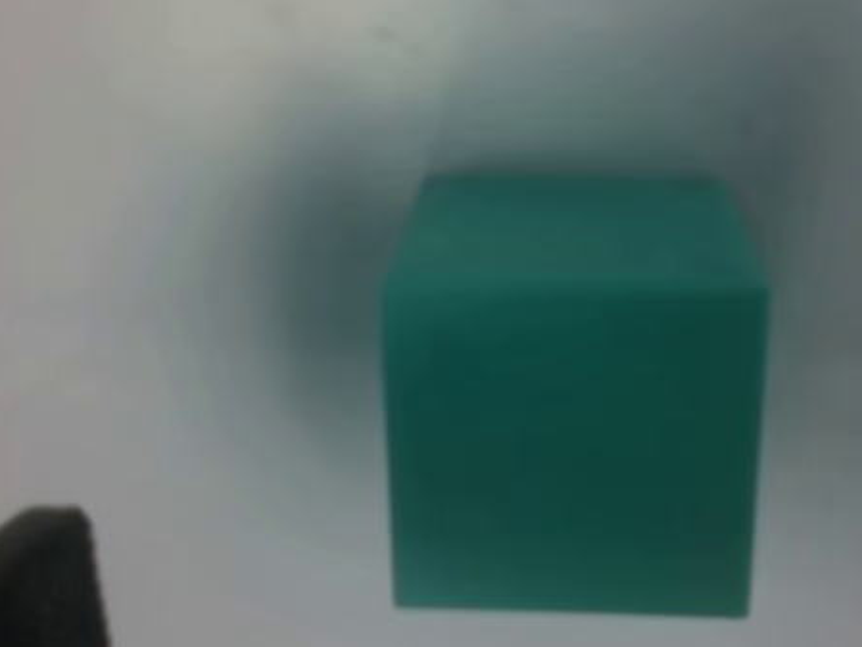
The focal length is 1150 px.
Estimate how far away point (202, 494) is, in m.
0.158
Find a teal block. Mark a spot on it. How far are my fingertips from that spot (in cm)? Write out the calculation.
Where the fingertips would meet: at (520, 561), depth: about 12.0 cm
Teal block: at (576, 319), depth: about 11.8 cm
Ahead = object depth - fingertip depth = 11.8 - 12.0 = -0.2 cm
Right of the fingertips: about 0.6 cm
Down from the fingertips: about -2.5 cm
Distance = sqrt(ahead^2 + right^2 + down^2) = sqrt((-0.2)^2 + 0.6^2 + (-2.5)^2) = 2.6 cm
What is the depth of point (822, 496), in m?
0.150
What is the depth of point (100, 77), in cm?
14.4
